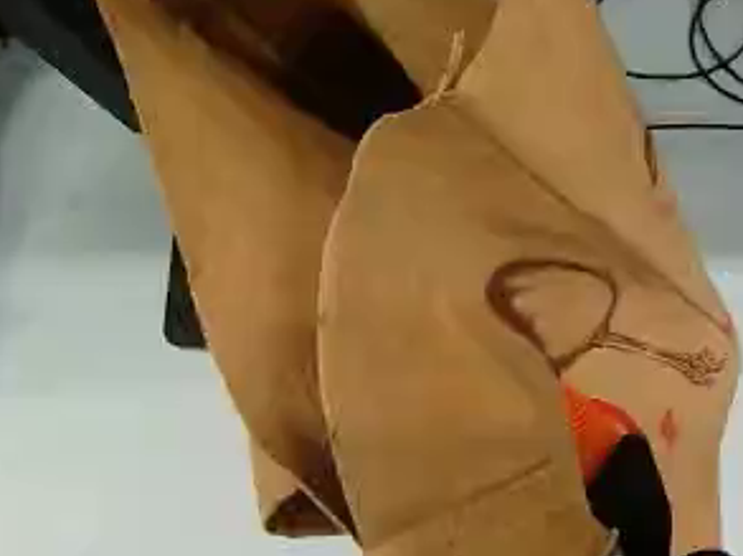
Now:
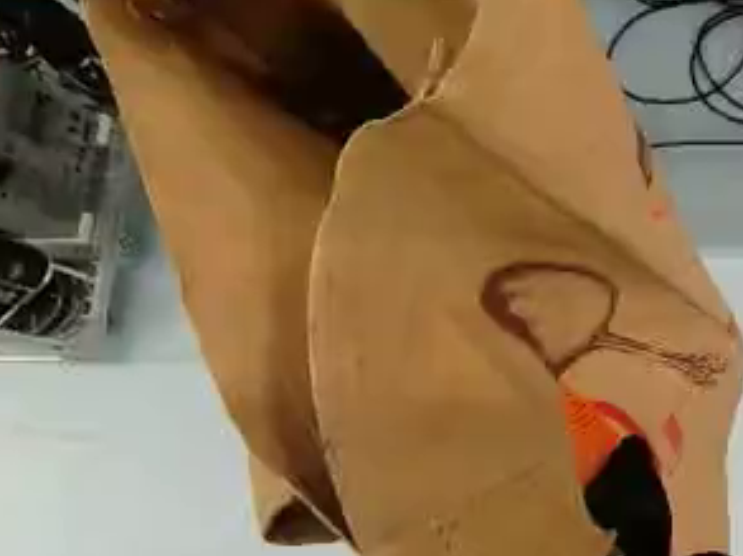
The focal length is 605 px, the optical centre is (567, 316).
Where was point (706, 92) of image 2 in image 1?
[709, 68]
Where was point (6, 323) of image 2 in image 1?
out of view
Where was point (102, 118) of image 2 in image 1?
out of view
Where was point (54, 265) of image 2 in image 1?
out of view
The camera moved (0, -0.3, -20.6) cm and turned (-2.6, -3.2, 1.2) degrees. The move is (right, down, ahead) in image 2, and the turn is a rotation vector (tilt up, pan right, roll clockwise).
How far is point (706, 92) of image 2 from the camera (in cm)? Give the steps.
Match in image 1: (709, 68)
Lens distortion: small
With the camera's turn undone = (709, 68) rotated by (2.6, 3.2, -1.2) degrees = (743, 28)
Parallax in y = 28 - 92 = -64 px
Pixels from centre = 28 - 316 = -288 px
Depth = (focal length * move down - pixels from centre * move ahead) / parallax = (605 * (-0.3) - (-288) * (-20.6)) / (-64) = (-181.5 - 5932.8) / (-64) = -6114.3 / (-64) = 95.5 cm
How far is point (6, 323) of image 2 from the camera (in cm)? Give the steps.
Match in image 1: out of view, so can't triangulate
Depth ~ 77.7 cm
